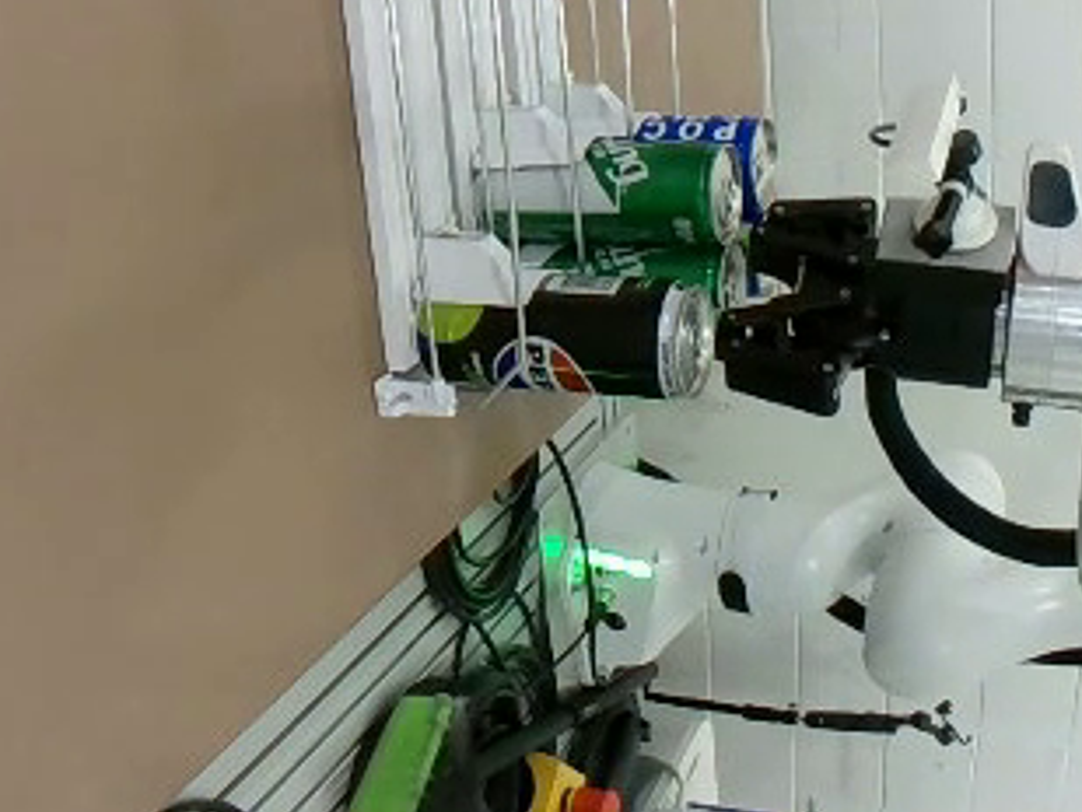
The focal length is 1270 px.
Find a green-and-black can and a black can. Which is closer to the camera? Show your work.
Green-and-black can: at (642, 190), depth ≈ 62.3 cm
Black can: at (611, 337), depth ≈ 56.3 cm
Comparison: 56.3 < 62.3
Closer to the camera: black can
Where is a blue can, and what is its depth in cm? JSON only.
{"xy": [751, 138], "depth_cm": 67.4}
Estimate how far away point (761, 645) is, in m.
2.318
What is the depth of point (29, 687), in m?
0.393
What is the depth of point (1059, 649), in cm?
98.7
